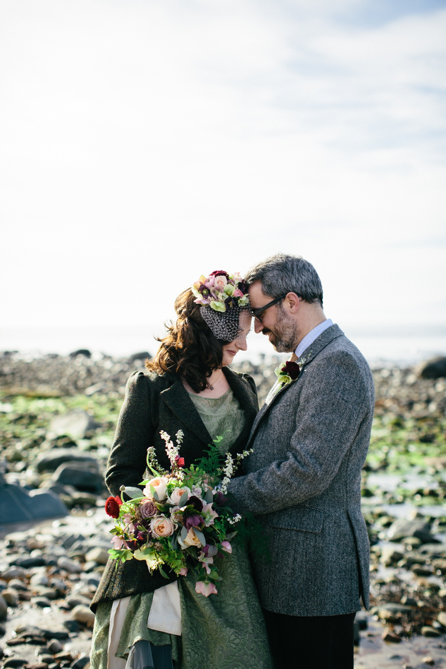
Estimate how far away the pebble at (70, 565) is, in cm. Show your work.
Edge pixels: (57, 559), (81, 570)
Physical size ≈ 26.9 cm
Size in the image = √((81 − 57)² + (570 − 559)²) = 26 px
Focal length ≈ 540 px
Distance from the camera = focal length × physical size / size in the image = 540 × 26.9 / 26 = 558.7 cm
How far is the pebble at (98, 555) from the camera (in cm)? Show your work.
Edge pixels: (84, 555), (109, 555)
Physical size ≈ 25.9 cm
Size in the image = 109 − 84 = 25 px
Distance from the camera = focal length × physical size / size in the image = 540 × 25.9 / 25 = 559.4 cm
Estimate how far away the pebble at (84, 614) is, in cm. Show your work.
Edge pixels: (70, 615), (95, 615)
Physical size ≈ 20.1 cm
Size in the image = 95 − 70 = 25 px
Distance from the camera = focal length × physical size / size in the image = 540 × 20.1 / 25 = 434.2 cm
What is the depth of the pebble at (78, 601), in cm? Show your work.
Edge pixels: (66, 602), (90, 599)
Physical size ≈ 21.3 cm
Size in the image = √((90 − 66)² + (602 − 599)²) = 24 px
Distance from the camera = focal length × physical size / size in the image = 540 × 21.3 / 24 = 479.2 cm
